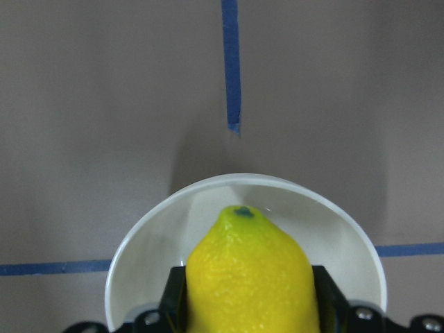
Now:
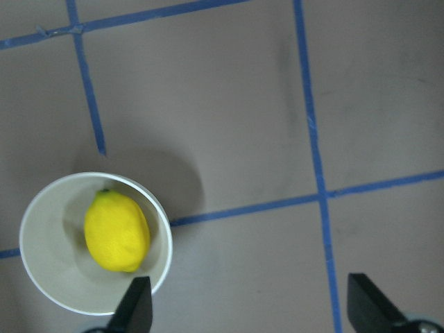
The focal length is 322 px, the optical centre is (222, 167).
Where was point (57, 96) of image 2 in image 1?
[172, 20]
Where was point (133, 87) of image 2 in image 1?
[312, 18]
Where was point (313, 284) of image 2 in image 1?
out of view
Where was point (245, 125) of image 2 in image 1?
out of view
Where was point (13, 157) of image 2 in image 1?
[79, 121]
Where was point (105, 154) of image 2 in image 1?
[238, 132]
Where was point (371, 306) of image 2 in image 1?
on the gripper
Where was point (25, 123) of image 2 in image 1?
[106, 62]
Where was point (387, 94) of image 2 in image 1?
out of view
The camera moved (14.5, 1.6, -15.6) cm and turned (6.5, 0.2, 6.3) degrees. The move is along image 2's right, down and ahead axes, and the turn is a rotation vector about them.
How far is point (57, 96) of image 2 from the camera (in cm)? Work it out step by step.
Match in image 1: (172, 20)
Lens distortion: small
Without the rotation = (172, 20) rotated by (-6.5, -0.2, -6.3) degrees = (160, 68)
Shift in x = 160 - 57 = 103 px
Pixels from centre = 160 - 222 = -62 px
Depth = (focal length * move right - pixels from centre * move ahead) / shift = (322 * 14.5 - (-62) * (-15.6)) / 103 = (4669 - 967.2) / 103 = 3701.8 / 103 = 35.9 cm
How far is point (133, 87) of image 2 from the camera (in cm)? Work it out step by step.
Match in image 1: (312, 18)
Lens distortion: small
Without the rotation = (312, 18) rotated by (-6.5, -0.2, -6.3) degrees = (293, 52)
Shift in x = 293 - 133 = 160 px
Pixels from centre = 293 - 222 = 71 px
Depth = (focal length * move right - pixels from centre * move ahead) / shift = (322 * 14.5 - 71 * (-15.6)) / 160 = (4669 - (-1107.6)) / 160 = 5776.6 / 160 = 36.1 cm
